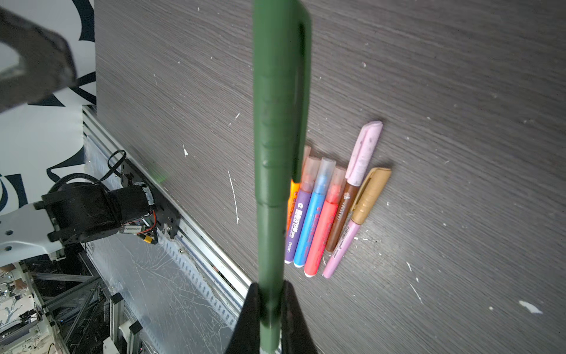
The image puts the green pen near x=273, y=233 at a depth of 3 inches.
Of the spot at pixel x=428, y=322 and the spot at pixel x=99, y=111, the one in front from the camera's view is the spot at pixel x=428, y=322.
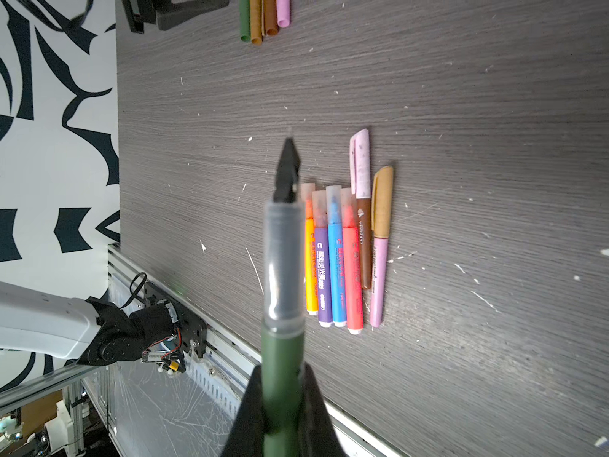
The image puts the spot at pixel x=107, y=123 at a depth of 22 inches.
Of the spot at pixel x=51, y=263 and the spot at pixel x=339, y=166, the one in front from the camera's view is the spot at pixel x=339, y=166.
